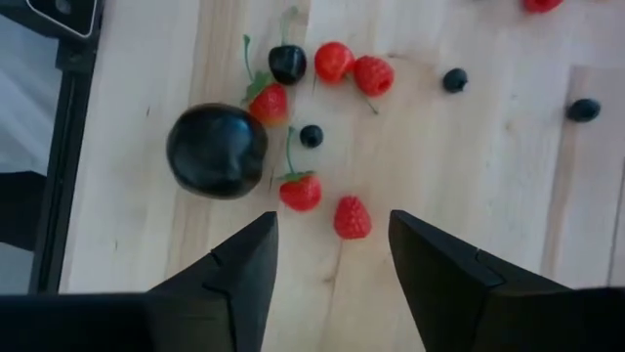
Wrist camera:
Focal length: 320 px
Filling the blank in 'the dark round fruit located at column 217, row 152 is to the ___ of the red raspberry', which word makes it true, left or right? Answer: Left
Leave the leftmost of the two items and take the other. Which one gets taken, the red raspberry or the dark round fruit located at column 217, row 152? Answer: The red raspberry
